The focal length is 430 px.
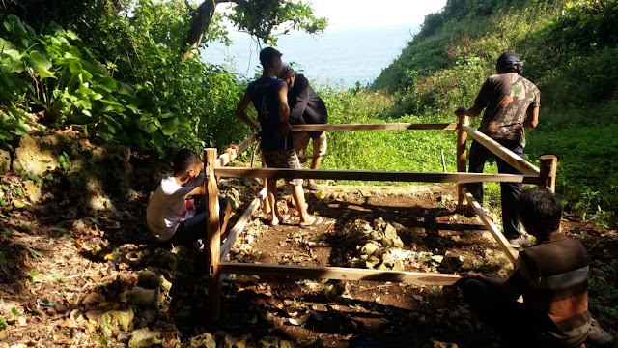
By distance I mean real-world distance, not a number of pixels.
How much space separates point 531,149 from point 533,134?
1.54m

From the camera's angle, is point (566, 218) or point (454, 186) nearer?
point (566, 218)

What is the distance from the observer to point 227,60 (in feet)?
26.3

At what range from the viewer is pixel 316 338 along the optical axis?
2875 mm

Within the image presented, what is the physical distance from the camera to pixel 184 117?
5.29m

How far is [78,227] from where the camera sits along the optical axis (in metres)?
3.65

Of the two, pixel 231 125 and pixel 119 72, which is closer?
pixel 119 72

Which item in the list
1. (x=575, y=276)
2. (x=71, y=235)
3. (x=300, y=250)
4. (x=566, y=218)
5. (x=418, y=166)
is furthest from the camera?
(x=418, y=166)

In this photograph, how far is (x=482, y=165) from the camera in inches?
181

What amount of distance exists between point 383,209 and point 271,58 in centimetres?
235

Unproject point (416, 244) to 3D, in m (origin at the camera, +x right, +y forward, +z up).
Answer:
(1.09, 4.34, -0.71)

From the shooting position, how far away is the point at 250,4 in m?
9.97

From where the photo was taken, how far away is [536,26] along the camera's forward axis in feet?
49.4

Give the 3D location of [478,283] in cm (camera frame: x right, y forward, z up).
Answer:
(105, 265, -68)

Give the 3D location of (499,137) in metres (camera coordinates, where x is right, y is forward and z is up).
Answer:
(1.88, 4.21, 0.36)

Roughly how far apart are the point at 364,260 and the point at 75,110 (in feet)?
10.7

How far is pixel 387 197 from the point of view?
5.71 meters

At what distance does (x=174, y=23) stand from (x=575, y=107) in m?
9.09

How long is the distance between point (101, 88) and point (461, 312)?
3861 millimetres

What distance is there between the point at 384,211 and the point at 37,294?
3.68 metres

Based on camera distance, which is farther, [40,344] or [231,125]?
[231,125]

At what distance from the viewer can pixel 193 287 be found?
3.37 metres

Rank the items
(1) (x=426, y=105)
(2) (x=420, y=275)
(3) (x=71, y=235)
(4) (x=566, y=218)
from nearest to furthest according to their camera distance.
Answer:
(2) (x=420, y=275), (3) (x=71, y=235), (4) (x=566, y=218), (1) (x=426, y=105)
